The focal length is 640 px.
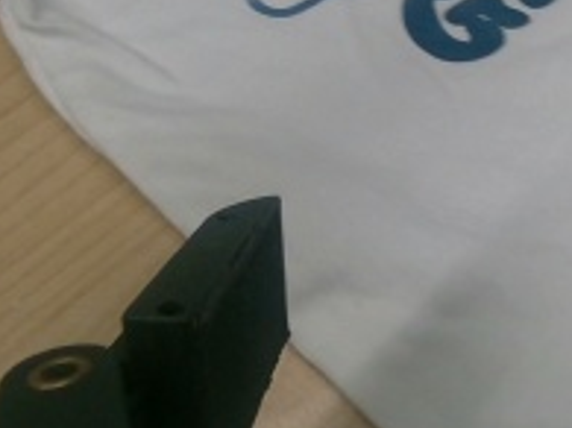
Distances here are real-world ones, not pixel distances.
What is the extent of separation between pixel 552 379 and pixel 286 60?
120 mm

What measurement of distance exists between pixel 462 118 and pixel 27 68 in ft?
0.436

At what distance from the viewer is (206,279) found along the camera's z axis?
0.079 m

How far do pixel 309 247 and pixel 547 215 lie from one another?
0.062 m

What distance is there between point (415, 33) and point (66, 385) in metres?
0.157

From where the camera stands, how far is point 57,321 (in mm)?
168

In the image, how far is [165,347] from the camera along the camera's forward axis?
7.2 cm

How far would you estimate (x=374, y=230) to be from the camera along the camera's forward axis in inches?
6.47

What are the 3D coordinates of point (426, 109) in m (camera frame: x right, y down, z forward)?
(0.041, -0.030, 0.179)

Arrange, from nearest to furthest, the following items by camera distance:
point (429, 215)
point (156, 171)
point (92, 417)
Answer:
point (92, 417) < point (429, 215) < point (156, 171)

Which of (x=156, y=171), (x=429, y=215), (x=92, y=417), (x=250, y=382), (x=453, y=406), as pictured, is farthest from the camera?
(x=156, y=171)

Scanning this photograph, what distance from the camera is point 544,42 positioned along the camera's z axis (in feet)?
0.603

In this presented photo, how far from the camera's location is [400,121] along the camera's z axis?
17.9cm

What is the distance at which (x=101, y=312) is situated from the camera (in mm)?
167

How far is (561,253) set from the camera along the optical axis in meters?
0.152

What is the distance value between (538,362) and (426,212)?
0.047 metres

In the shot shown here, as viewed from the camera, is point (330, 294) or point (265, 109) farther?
point (265, 109)

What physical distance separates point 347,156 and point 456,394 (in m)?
0.070

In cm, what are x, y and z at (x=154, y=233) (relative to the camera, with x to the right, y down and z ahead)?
(-3.3, 0.5, 17.6)

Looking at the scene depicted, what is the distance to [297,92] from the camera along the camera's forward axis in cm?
19.0

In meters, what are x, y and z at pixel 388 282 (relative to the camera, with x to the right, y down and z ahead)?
(0.026, 0.017, 0.157)

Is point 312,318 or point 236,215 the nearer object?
point 236,215

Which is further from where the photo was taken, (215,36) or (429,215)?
(215,36)
